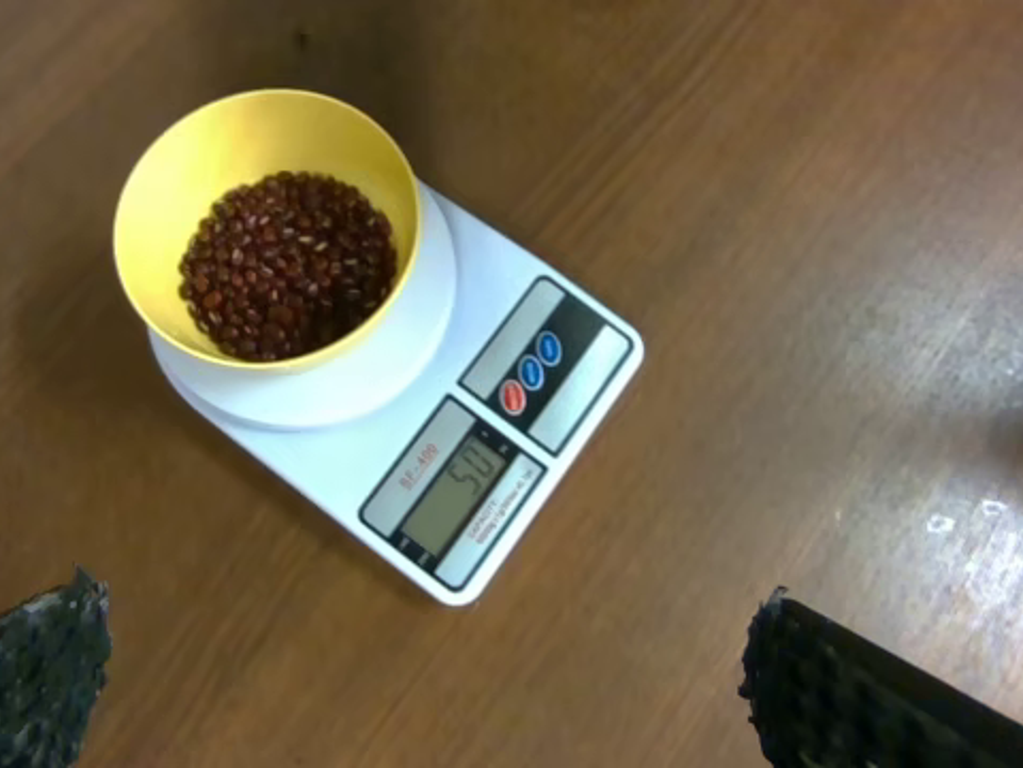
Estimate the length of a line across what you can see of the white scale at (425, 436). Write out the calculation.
Actual size ≈ 15.2 cm
Opposite edges: (297, 489), (492, 230)
Apparent size = √((492 − 297)² + (489 − 230)²) = 324 px
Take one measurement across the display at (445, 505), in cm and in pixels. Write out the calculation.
Actual size ≈ 5.3 cm
Opposite edges: (417, 543), (490, 446)
Apparent size = √((490 − 417)² + (543 − 446)²) = 121 px
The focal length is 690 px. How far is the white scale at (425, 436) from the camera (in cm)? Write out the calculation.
Depth = focal length × actual size / apparent size = 690 × 15.2 / 324 = 32.4 cm
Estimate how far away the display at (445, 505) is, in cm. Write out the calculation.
Depth = focal length × actual size / apparent size = 690 × 5.3 / 121 = 30.2 cm
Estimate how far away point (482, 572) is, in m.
0.297
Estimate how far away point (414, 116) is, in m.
0.382
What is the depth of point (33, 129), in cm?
38.4
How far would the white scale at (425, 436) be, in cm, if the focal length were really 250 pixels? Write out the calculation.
Depth = focal length × actual size / apparent size = 250 × 15.2 / 324 = 11.7 cm
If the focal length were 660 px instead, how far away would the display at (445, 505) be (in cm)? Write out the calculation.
Depth = focal length × actual size / apparent size = 660 × 5.3 / 121 = 28.9 cm
